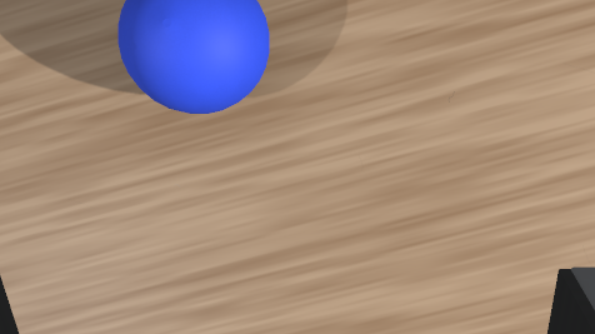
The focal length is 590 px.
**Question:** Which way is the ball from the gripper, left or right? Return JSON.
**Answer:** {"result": "left"}

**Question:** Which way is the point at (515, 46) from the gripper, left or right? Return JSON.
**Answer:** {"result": "right"}

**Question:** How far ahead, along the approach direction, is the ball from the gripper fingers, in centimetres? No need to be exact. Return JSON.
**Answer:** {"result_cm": 17}

